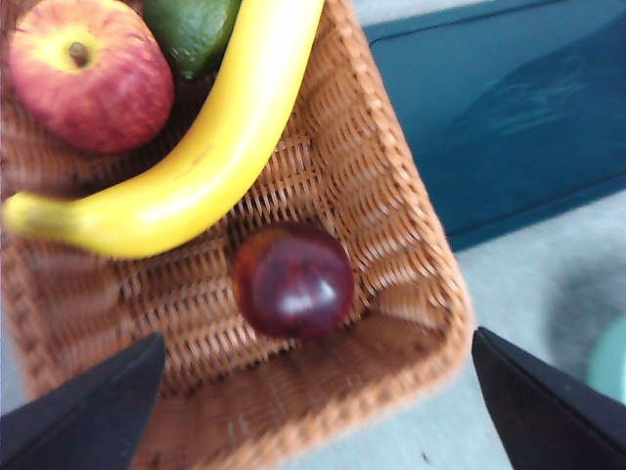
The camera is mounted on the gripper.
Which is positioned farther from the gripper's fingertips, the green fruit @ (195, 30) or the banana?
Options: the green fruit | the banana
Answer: the green fruit
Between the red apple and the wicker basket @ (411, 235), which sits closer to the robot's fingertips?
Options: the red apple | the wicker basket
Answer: the wicker basket
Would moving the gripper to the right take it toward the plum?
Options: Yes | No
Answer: No
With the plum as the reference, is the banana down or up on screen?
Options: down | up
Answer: up
